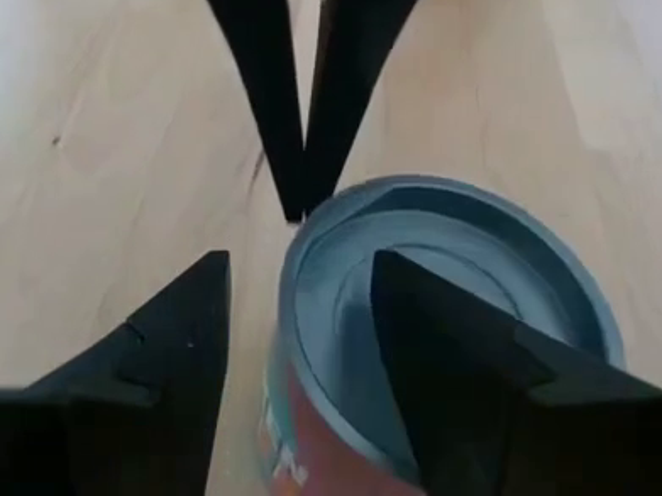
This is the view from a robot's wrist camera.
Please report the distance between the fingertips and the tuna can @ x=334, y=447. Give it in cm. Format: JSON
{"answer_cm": 3.0}
